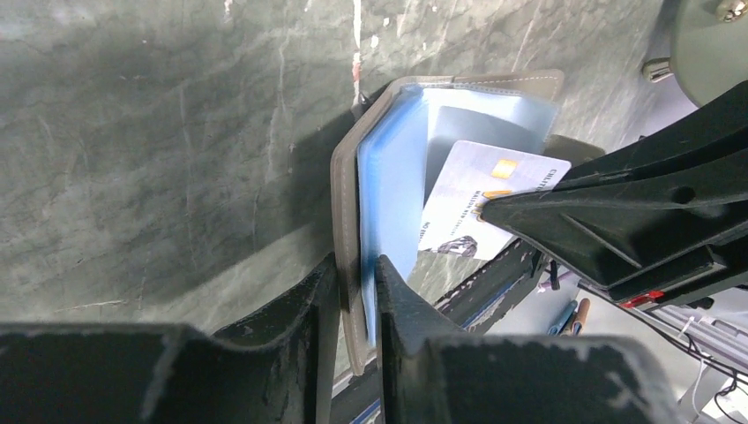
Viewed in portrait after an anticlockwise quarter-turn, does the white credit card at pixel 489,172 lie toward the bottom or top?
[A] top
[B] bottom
A
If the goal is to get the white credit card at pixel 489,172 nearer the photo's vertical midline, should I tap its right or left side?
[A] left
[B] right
B
